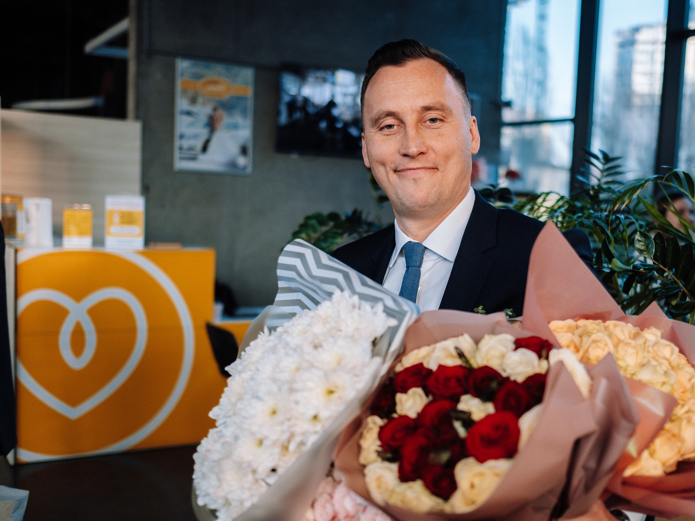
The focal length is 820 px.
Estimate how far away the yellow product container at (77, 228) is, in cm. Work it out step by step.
Edges: (77, 203), (77, 247)
Real size ~ 24.6 cm
Apparent size = 247 - 203 = 44 px
Distance = focal length * real size / apparent size = 820 * 24.6 / 44 = 458.5 cm
